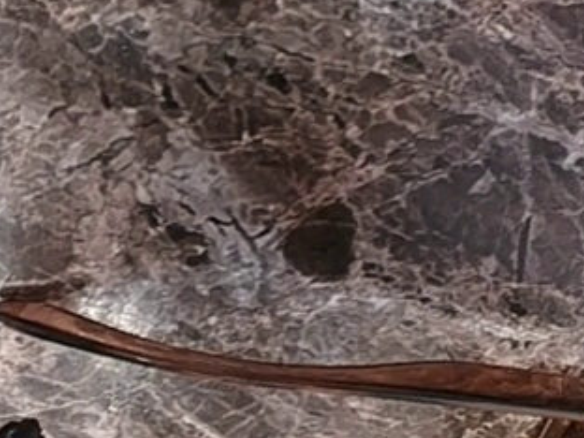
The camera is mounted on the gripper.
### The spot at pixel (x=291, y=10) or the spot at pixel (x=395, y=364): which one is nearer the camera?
spot at pixel (x=291, y=10)

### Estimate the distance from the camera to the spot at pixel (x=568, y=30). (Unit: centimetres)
12.7

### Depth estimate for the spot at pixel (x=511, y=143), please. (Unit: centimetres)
13.3

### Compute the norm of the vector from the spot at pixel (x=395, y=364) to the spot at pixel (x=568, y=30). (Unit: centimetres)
8.5

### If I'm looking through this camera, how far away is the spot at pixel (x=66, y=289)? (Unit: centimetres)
12.3

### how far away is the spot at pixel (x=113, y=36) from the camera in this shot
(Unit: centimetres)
10.8

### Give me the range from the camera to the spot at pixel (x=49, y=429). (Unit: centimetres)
13.4

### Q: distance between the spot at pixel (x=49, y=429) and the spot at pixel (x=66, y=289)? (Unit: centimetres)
3.7

